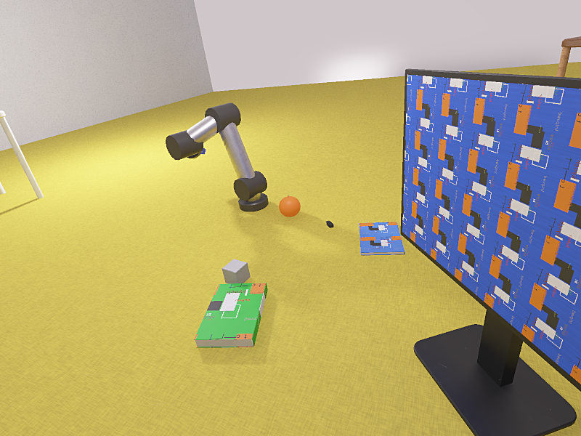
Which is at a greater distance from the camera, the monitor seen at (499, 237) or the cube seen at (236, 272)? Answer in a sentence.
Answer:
The cube, it's more distant.
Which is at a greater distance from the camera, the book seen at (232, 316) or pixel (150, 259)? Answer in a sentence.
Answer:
Pixel (150, 259), it's more distant.
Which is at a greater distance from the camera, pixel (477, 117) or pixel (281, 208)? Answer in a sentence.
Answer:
Pixel (281, 208), it's more distant.
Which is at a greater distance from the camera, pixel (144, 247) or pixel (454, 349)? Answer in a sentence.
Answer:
Pixel (144, 247), it's more distant.
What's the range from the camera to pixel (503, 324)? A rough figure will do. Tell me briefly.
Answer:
21 inches from the camera.
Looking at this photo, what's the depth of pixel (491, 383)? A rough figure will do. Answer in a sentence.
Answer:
Pixel (491, 383) sits about 23 inches away.
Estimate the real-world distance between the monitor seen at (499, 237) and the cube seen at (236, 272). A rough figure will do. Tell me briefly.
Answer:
~25 inches
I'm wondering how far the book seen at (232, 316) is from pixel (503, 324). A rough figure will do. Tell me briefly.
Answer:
About 22 inches apart.
